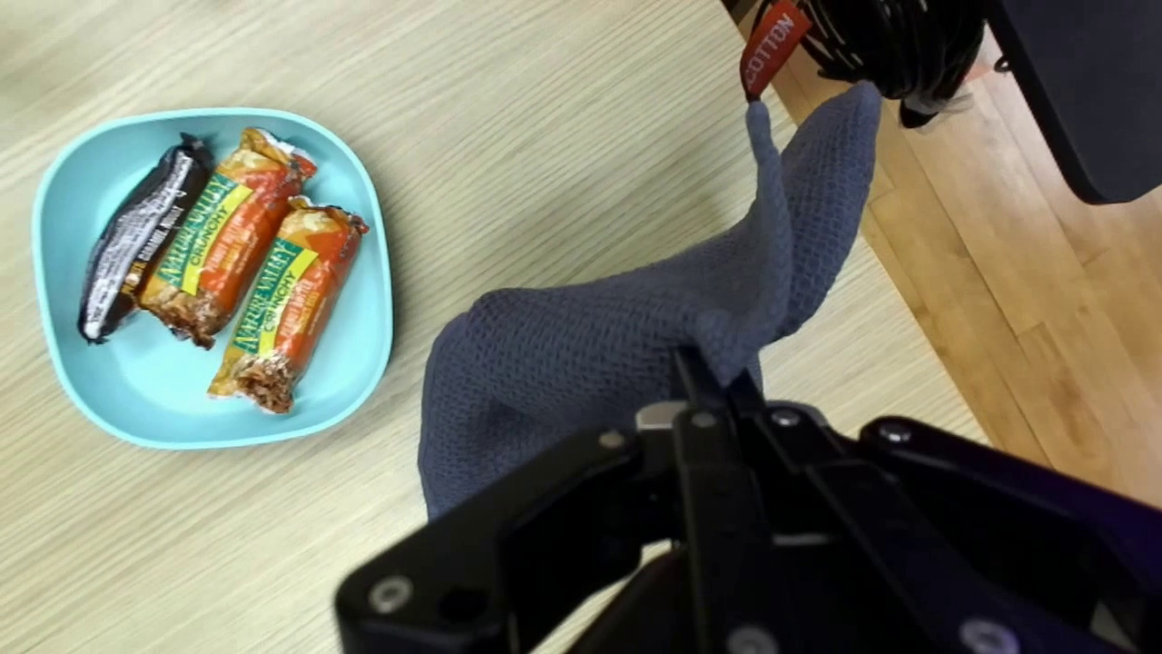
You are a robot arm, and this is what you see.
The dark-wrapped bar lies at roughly 37 cm from the camera.
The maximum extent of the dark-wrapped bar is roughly 12 cm.
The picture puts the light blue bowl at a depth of 39 cm.
